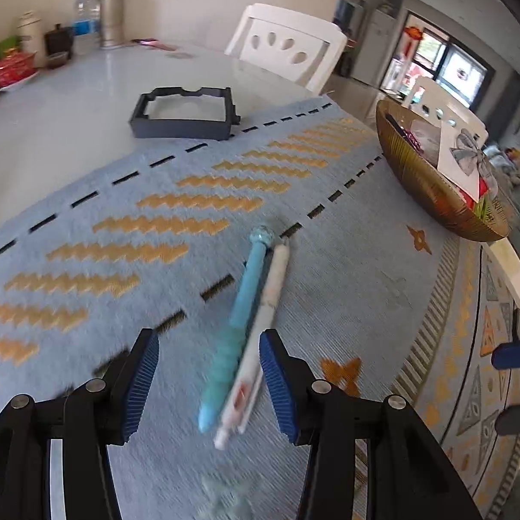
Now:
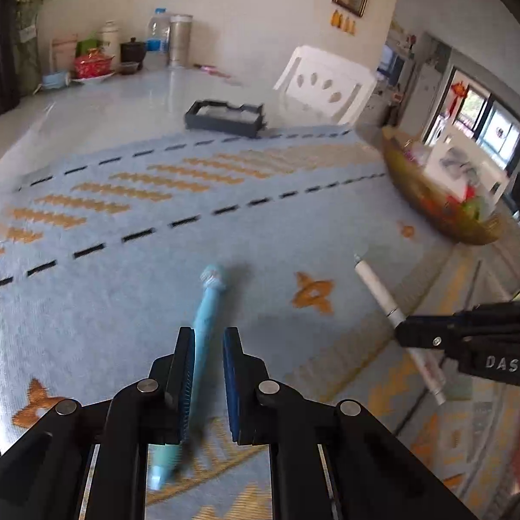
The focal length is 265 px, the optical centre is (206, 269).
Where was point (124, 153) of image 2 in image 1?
[60, 205]
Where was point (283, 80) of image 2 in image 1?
[235, 43]
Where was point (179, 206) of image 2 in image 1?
[151, 298]
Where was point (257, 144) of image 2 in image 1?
[231, 148]
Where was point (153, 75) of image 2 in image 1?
[86, 61]
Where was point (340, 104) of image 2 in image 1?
[306, 65]
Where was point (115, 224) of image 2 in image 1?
[75, 348]
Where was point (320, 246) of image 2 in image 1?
[339, 311]
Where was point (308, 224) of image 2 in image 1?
[321, 277]
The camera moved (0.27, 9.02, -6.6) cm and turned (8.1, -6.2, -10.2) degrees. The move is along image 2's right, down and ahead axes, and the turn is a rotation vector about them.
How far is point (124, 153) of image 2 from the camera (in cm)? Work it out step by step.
Match in image 1: (60, 205)
Lens distortion: too large to triangulate
Depth by eye ≈ 27.7 cm
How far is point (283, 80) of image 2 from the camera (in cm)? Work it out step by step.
Match in image 1: (235, 43)
Lens distortion: too large to triangulate
Depth by eye ≈ 75.8 cm
